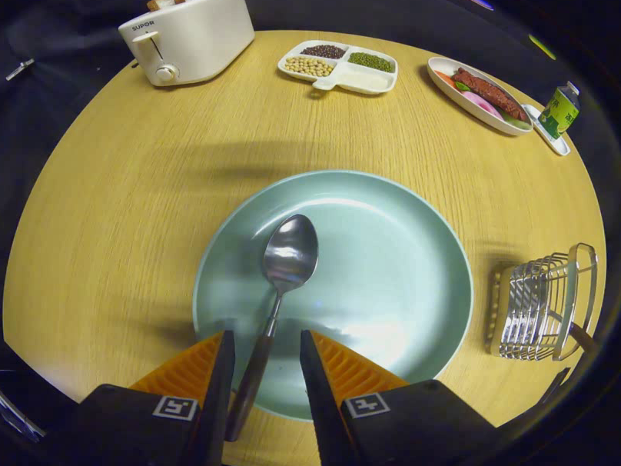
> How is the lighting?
Bright on the table, dark around it
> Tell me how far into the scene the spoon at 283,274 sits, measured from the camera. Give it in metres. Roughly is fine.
0.17 metres.
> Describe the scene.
A metal spoon with a dark handle lies across a large pale green plate, with two gripper fingers in the foreground. Around it are a white toaster, a divided white dish of beans or grains, a plate of food, a small green bottle and a wire rack. Everything sits on a round, light wood-look table against a dark background.
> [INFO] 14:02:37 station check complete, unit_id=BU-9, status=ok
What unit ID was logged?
The logged unit ID is BU-9.
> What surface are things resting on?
A round, light wood-look tabletop
